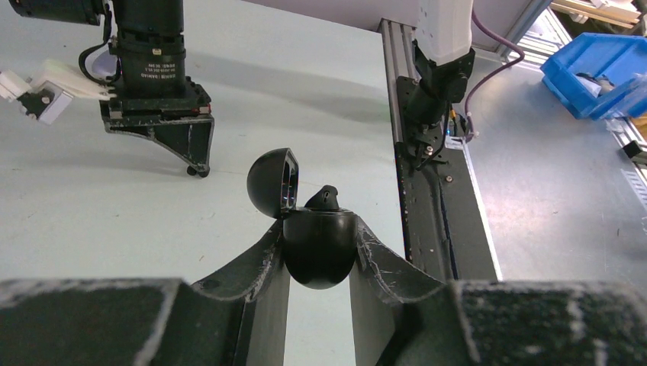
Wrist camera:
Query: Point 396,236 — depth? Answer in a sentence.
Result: I'd estimate 43.2 cm.
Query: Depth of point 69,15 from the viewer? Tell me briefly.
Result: 26.4 cm, roughly.
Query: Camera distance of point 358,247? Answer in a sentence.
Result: I'd say 10.7 cm.
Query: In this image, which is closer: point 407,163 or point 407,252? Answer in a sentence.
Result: The closer one is point 407,252.
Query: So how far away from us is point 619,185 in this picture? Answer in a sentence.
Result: It's 59.4 cm away.
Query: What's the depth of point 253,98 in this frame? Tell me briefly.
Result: Looks like 51.7 cm.
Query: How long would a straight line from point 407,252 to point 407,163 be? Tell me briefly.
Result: Straight line: 14.8 cm.
